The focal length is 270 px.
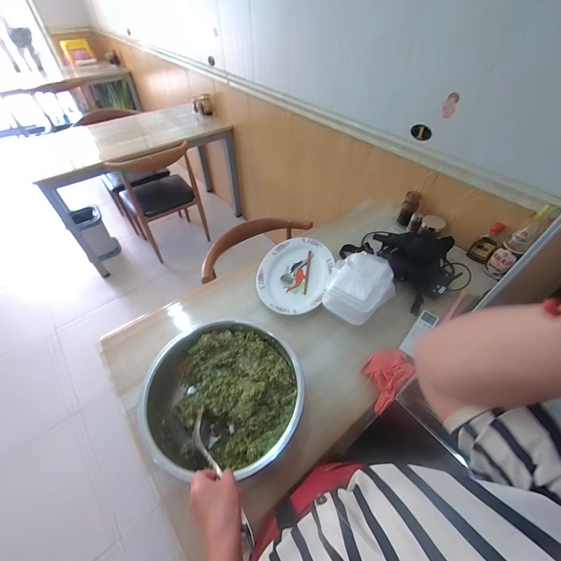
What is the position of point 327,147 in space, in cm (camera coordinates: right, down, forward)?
(25.0, -70.7, 145.7)

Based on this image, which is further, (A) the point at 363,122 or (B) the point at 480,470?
(A) the point at 363,122

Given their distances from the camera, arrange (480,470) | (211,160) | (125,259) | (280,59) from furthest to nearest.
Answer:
(211,160) > (125,259) > (280,59) > (480,470)

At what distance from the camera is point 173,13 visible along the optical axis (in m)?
1.974

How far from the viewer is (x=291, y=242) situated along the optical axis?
1057 mm

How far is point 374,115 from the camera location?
45.22 inches

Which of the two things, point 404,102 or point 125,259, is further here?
point 125,259

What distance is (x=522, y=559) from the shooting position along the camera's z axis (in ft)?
0.560

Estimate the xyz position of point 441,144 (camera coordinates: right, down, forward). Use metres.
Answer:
(0.652, -0.549, 1.103)

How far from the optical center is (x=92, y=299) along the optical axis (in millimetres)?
1833

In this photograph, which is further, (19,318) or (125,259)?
(125,259)

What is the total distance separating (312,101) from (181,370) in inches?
54.11

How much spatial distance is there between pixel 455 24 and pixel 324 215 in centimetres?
102.2

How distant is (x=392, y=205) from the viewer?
1.306m

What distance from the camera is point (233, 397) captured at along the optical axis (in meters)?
0.617

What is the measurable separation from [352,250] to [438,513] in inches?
38.30

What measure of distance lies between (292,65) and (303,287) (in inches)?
45.18

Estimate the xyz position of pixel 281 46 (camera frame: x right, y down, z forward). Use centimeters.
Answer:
(0.4, -113.9, 132.9)

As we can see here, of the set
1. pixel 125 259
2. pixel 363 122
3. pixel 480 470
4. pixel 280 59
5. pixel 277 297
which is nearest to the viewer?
pixel 480 470

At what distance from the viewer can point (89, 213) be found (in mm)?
2017

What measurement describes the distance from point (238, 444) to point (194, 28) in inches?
96.68

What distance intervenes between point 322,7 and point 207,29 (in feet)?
3.121

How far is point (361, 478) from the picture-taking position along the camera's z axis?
32.9 cm
